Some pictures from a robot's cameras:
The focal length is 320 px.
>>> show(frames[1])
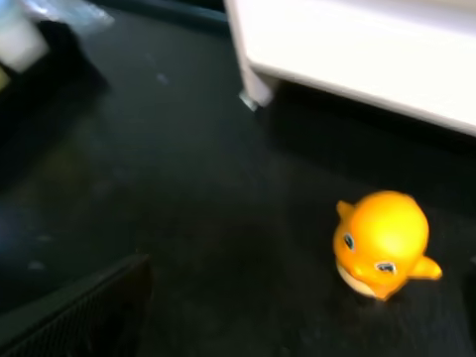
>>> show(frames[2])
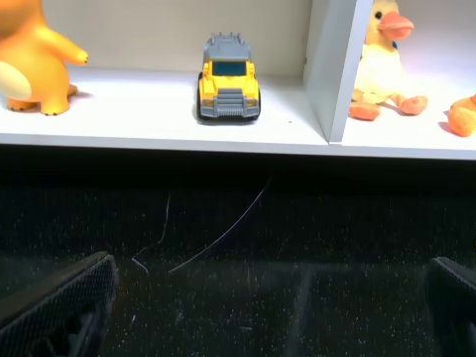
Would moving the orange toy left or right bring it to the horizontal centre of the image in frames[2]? Right.
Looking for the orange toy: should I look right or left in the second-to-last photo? Right.
